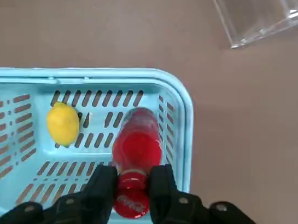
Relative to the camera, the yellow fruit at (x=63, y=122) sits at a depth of 397 mm.
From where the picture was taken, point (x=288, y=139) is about 488 mm away.
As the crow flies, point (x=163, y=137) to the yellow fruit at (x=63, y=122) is 190 mm.
